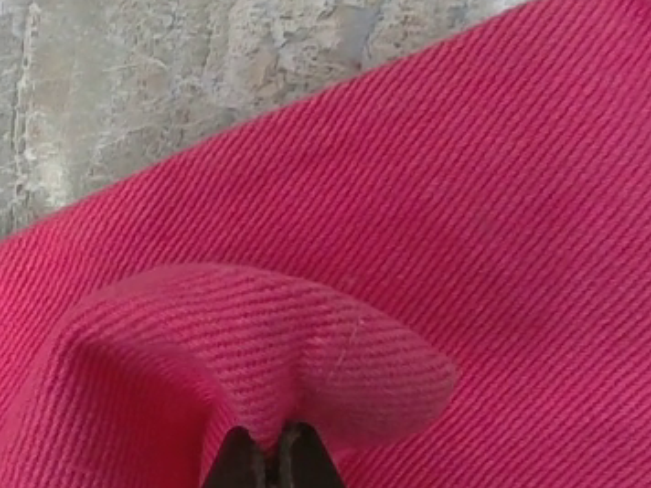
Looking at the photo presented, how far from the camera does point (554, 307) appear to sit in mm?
110

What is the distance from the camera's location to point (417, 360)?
0.10 m

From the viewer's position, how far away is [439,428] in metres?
0.11

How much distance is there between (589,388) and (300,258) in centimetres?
4.7

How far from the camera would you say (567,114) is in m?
0.11

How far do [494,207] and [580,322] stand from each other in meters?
0.02

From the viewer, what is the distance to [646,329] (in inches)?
4.29

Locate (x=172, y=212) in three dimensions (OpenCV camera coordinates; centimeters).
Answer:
(-2.6, -0.5, 11.9)

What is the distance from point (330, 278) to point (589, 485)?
0.05 metres

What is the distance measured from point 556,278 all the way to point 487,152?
0.83 inches

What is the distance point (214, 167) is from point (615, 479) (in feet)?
0.25

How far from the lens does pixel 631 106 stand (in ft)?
0.35

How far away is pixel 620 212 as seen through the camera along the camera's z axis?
10.9 centimetres

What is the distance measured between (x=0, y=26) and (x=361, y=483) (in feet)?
0.34

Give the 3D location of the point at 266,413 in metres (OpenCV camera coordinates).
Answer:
(-0.007, 0.020, 0.087)

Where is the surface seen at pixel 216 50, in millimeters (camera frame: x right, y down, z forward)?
(-19, -34, 124)

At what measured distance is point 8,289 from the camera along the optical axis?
4.88 inches

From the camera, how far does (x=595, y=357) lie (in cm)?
11.0
